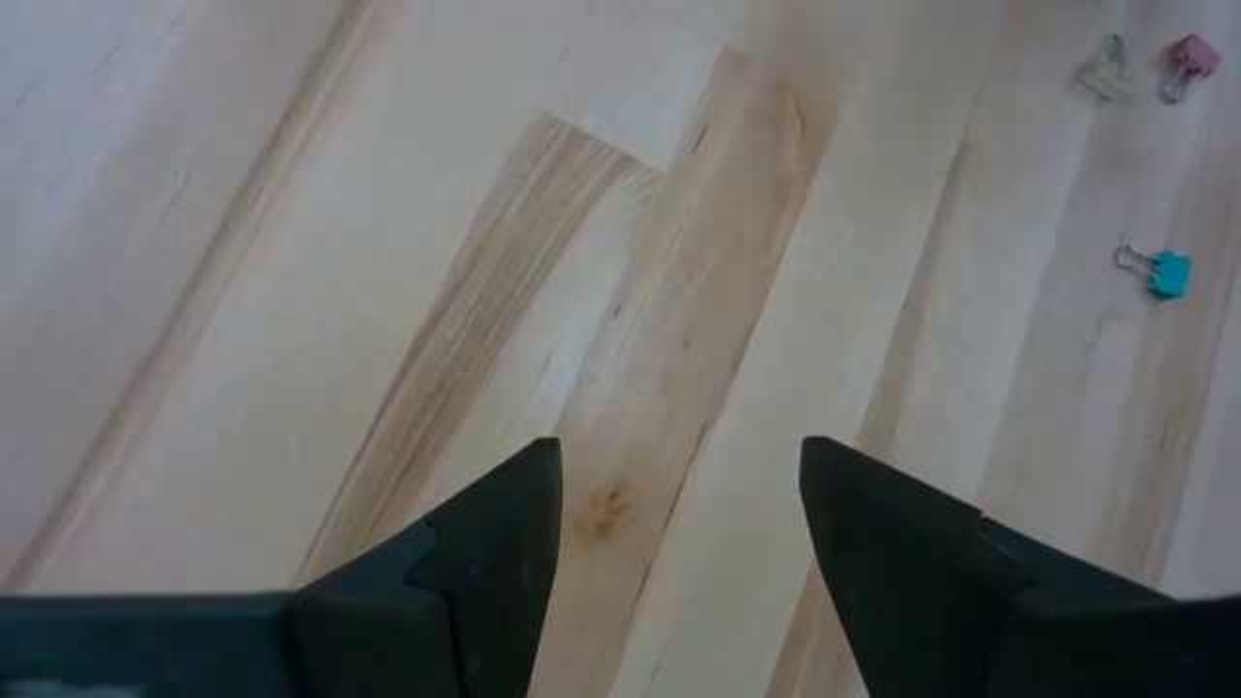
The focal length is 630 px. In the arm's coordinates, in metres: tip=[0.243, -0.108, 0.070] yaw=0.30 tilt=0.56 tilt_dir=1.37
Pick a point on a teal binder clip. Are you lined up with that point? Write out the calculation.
Teal binder clip: at (1166, 270)
Where the gripper would land: (592, 456)
Gap right in the picture ≈ 0.206 m
Gap up in the picture ≈ 0.063 m
Picture right, in the arm's axes = (cos(yaw), sin(yaw)) = (cos(0.30), sin(0.30)) = (0.955, 0.296)
Picture up, in the arm's axes = (-sin(yaw), cos(yaw)) = (-0.296, 0.955)
Move = gap right · picture right + gap up · picture up = 0.206 · (0.955, 0.296) + 0.063 · (-0.296, 0.955) = (0.178, 0.121) m
New position = tip + move = (0.243, -0.108) + (0.178, 0.121) = (0.421, 0.013) m
Distance to move = √(0.178² + 0.121²) = 0.215 m
Lined up (within 0.02 m)? 0.215 ≥ 0.02, so no
